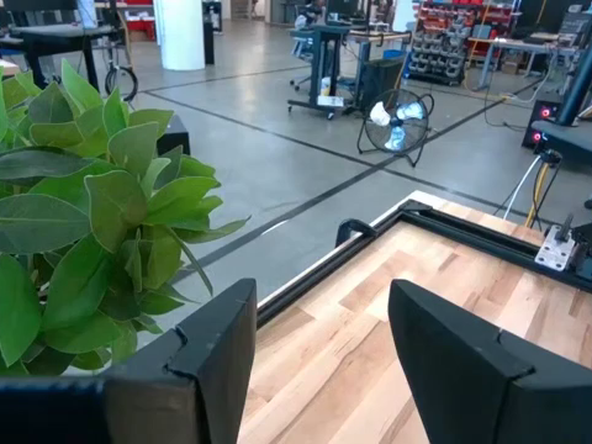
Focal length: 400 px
### Which is closer to the camera if you compare the point at (445, 159) and the point at (73, 249)?
The point at (73, 249).

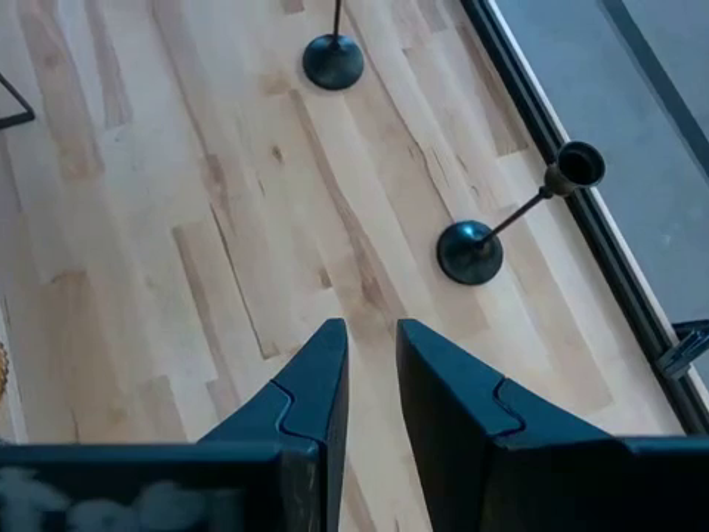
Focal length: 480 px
### Which is closer to the camera if you compare the point at (6, 365) and the point at (188, 74)?
The point at (6, 365).

